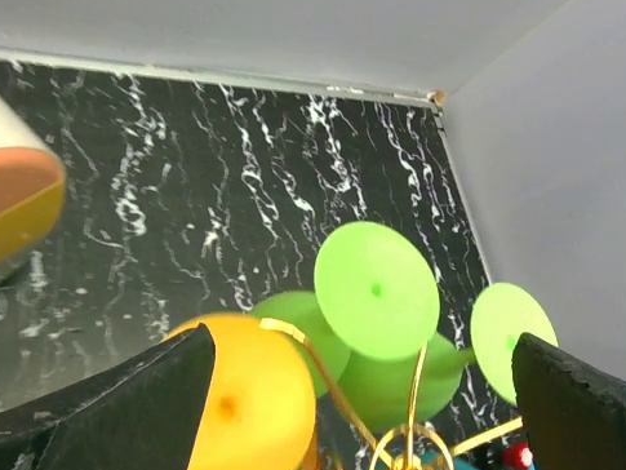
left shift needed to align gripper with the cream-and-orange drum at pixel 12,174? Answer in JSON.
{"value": true}
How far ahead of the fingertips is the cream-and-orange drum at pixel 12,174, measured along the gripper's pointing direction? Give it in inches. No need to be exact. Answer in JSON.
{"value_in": 6}
